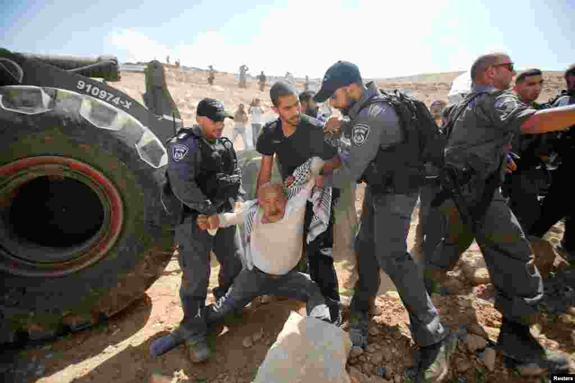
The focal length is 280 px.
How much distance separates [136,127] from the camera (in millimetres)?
2391

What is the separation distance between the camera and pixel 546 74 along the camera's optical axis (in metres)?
24.7

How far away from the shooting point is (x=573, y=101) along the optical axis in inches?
107

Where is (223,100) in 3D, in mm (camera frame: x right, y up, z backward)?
(-4068, 5792, -17578)

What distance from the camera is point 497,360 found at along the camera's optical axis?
1.97m

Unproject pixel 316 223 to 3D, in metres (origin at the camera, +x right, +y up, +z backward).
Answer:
(0.23, -0.25, -2.19)

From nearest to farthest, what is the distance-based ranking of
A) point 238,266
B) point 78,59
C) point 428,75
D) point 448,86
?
1. point 238,266
2. point 78,59
3. point 448,86
4. point 428,75

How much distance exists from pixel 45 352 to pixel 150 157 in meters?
1.87

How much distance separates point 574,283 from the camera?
285cm

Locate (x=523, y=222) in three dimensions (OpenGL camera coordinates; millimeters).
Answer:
(2575, -343, -3029)

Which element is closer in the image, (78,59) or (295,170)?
(295,170)

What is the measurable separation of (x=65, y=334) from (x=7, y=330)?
0.42 m

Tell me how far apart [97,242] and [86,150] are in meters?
0.78

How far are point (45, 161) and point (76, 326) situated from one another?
4.59 ft

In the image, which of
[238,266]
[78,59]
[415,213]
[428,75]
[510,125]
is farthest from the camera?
[428,75]

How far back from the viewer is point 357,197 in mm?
5547

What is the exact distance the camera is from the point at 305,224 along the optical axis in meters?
2.32

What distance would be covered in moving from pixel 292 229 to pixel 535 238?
2.77 m

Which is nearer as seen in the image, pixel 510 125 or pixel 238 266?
pixel 510 125

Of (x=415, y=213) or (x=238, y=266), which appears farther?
(x=415, y=213)

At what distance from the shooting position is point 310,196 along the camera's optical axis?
222cm

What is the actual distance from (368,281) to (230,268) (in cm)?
128

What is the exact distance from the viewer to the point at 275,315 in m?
2.53
